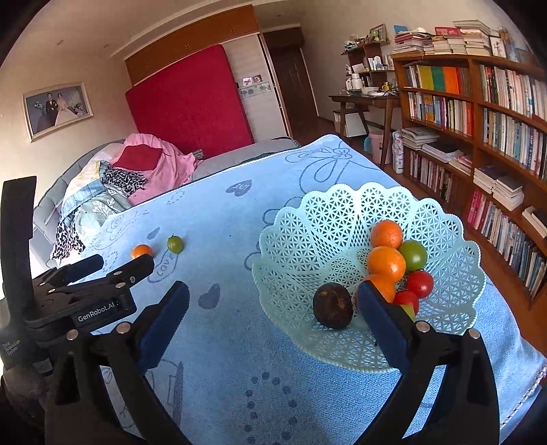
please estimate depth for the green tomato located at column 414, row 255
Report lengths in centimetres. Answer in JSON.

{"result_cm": 17.4}

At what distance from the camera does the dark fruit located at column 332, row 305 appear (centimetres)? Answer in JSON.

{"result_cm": 15.4}

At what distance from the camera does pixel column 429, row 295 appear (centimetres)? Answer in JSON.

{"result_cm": 15.2}

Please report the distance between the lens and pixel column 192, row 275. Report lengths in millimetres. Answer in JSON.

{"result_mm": 284}

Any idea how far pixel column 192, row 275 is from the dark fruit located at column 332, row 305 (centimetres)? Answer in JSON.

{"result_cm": 20.8}

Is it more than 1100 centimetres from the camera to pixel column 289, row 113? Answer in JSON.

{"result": false}

